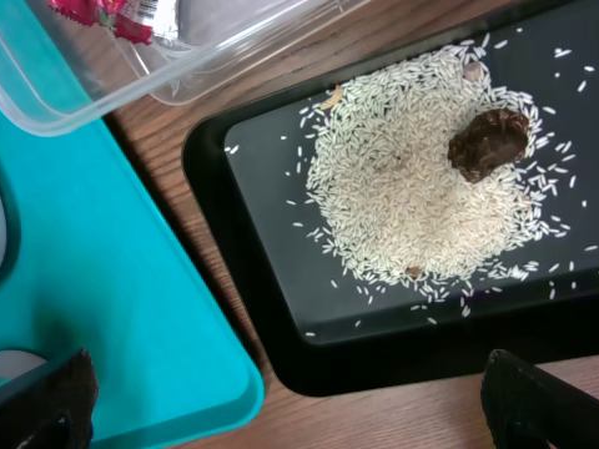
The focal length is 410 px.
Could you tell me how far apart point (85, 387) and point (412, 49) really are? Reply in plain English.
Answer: roughly 204 millimeters
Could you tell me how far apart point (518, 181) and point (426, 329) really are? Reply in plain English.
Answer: roughly 111 millimeters
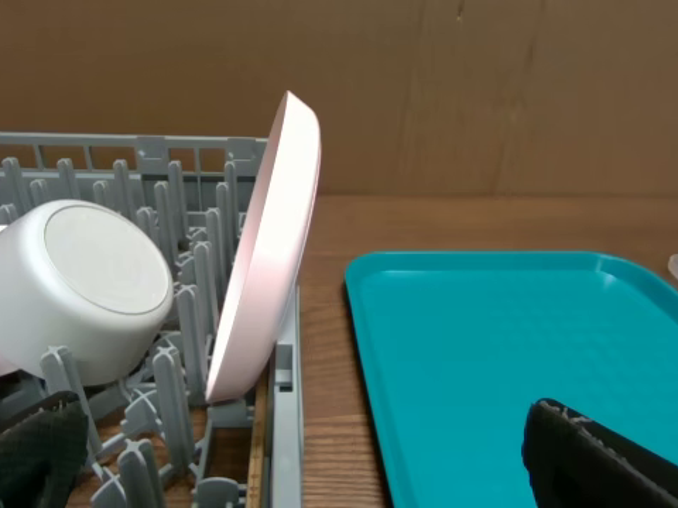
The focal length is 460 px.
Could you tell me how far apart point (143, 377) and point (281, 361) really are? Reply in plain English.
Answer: roughly 137 millimeters
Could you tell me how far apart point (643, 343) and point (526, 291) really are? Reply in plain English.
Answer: roughly 99 millimeters
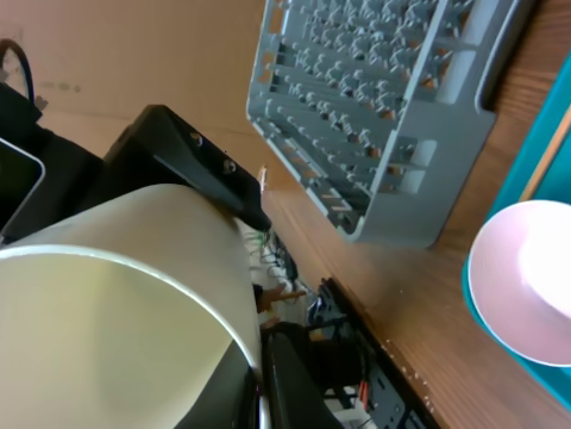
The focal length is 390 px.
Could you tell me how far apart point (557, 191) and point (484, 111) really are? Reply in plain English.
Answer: roughly 99 millimeters
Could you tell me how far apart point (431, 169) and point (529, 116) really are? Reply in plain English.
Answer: roughly 94 millimeters
